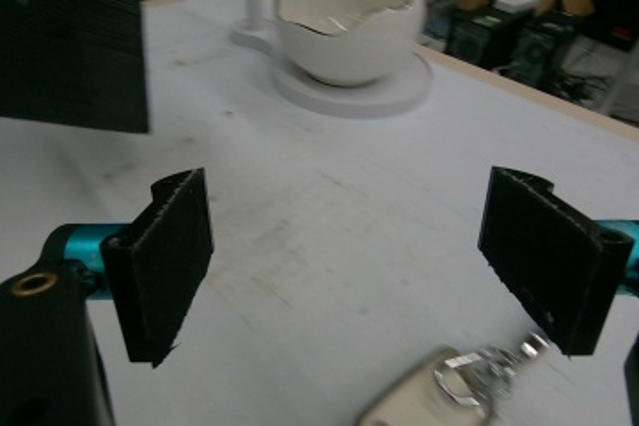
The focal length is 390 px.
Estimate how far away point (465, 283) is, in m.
0.230
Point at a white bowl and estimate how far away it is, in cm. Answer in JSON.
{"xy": [348, 38], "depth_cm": 30.5}
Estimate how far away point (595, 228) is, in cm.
7.6
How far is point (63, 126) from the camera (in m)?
0.324
